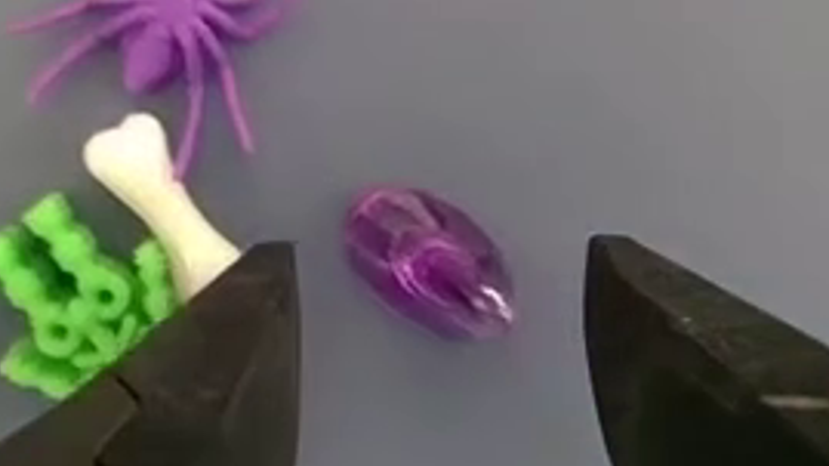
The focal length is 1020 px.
Turned a quarter turn clockwise, would the purple trinket sit above the purple spider in the picture? Return JSON.
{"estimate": "no"}

To centre the purple spider in view, should the wrist camera pan right or left? Return JSON.
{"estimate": "left"}

Should I tell a person facing the camera to turn to their right from the white bone to find the purple trinket? Return JSON.
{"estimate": "no"}

If y coordinates were measured upward from the bottom edge of the photo, which of the purple spider or the white bone would have the smaller y? Return JSON.
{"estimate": "the white bone"}

Which direction, right or left, would a camera pan that heads away from the white bone? Return JSON.
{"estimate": "right"}

